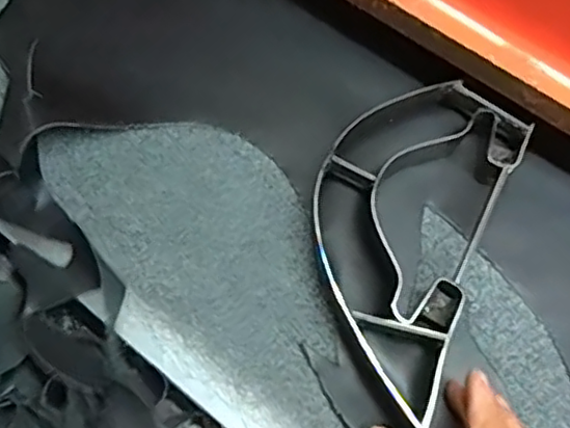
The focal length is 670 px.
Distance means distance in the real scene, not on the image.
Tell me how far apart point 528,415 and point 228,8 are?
0.390m

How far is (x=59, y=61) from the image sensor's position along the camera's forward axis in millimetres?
517

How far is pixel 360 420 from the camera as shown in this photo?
42.1 centimetres

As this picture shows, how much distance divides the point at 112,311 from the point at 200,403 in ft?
0.272

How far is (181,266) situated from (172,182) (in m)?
0.065

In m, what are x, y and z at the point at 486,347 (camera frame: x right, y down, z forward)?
(0.133, 0.088, 0.449)

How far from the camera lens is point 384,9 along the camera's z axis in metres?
0.485

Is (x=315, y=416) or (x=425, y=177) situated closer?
(x=315, y=416)

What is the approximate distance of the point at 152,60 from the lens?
55.8cm

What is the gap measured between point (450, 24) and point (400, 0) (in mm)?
39

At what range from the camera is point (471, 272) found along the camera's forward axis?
465 mm

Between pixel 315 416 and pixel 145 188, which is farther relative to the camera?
pixel 145 188

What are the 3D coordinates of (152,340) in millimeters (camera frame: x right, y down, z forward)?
(-87, 83, 438)

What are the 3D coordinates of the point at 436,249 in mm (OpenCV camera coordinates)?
(106, 25, 474)

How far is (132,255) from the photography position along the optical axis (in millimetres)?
463

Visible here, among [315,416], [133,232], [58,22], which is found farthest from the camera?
[58,22]

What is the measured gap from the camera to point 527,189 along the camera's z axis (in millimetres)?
494

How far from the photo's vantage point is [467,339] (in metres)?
0.450

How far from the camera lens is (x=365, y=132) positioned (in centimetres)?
50.3

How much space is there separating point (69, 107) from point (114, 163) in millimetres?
59

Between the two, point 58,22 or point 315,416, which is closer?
point 315,416

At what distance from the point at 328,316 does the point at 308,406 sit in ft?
0.200

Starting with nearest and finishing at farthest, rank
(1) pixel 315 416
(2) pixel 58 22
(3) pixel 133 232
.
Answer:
(1) pixel 315 416 → (3) pixel 133 232 → (2) pixel 58 22
